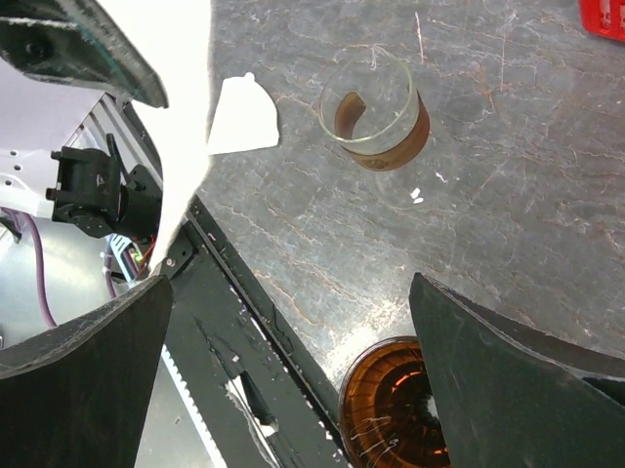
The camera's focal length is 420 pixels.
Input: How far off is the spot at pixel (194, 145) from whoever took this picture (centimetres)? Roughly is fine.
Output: 15
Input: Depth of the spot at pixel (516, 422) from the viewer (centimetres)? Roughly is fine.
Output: 8
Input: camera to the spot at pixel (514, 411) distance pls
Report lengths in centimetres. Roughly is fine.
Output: 8
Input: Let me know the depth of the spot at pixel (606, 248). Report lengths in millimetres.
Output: 326
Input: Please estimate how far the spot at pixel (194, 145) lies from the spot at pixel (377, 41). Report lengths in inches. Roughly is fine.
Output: 16
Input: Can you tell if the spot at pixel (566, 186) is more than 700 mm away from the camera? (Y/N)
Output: N
